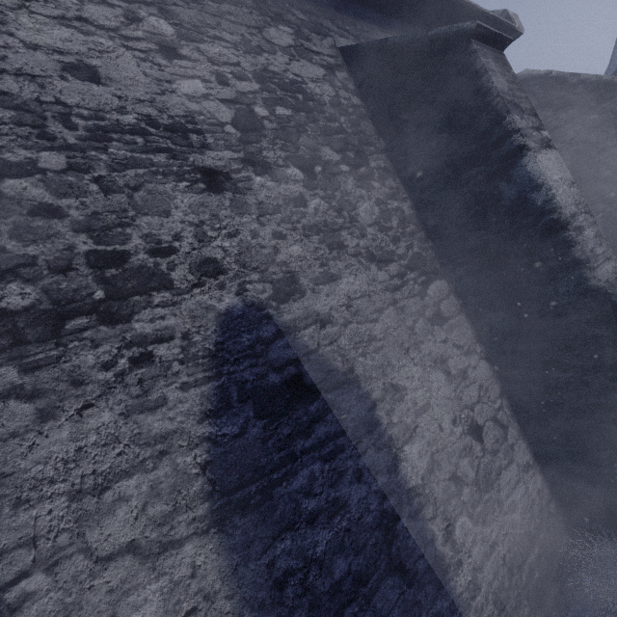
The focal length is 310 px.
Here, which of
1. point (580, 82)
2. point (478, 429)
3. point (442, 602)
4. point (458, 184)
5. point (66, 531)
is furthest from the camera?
point (580, 82)

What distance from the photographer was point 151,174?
2.02 m

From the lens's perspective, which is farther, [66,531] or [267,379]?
[267,379]

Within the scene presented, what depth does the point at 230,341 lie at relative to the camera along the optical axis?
1935 mm

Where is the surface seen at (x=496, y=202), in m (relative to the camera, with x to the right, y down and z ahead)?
(1.67, -0.94, 2.74)

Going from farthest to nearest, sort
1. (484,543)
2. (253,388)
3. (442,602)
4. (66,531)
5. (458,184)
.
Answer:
(458,184) > (484,543) > (442,602) > (253,388) > (66,531)

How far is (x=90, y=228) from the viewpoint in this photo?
1746 mm

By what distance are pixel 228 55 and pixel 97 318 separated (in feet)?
8.33

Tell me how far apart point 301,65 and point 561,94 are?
5436mm

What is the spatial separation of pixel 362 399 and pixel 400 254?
1482mm

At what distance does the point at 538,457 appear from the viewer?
120 inches

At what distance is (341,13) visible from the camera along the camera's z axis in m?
3.89

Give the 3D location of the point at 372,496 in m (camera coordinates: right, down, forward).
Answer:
(0.43, 1.27, 2.07)

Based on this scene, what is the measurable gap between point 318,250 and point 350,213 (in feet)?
1.93

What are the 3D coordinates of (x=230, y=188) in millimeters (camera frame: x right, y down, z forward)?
(-575, -889, 2285)

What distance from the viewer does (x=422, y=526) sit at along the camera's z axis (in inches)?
86.1

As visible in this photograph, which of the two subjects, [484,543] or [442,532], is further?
[484,543]

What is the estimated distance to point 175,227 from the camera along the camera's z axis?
6.53 feet

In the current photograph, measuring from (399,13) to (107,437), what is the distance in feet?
20.7

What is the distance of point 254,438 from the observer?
1.83 m

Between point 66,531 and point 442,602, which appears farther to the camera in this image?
point 442,602

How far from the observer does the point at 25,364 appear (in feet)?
4.72

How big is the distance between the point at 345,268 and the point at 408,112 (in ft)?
6.24
